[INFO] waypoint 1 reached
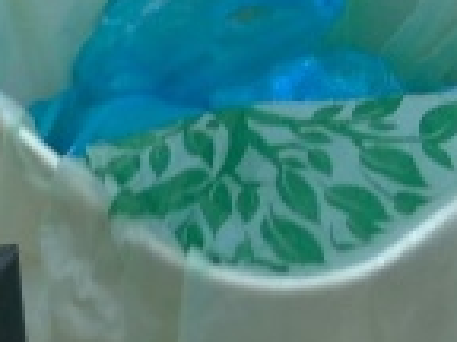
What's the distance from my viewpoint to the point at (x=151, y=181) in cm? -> 10.7
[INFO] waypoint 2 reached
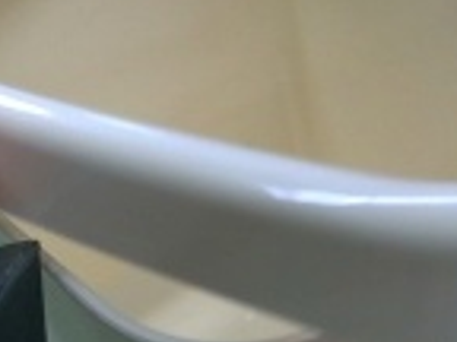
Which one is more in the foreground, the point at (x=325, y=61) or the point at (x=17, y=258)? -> point at (x=17, y=258)
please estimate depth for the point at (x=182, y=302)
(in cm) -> 27.9
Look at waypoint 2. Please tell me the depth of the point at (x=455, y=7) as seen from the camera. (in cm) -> 21.8
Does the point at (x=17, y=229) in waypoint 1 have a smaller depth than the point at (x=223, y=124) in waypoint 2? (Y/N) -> Y.
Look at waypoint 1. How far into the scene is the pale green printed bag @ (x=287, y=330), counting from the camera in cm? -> 9.3
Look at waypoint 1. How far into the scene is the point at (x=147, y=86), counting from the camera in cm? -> 21.4
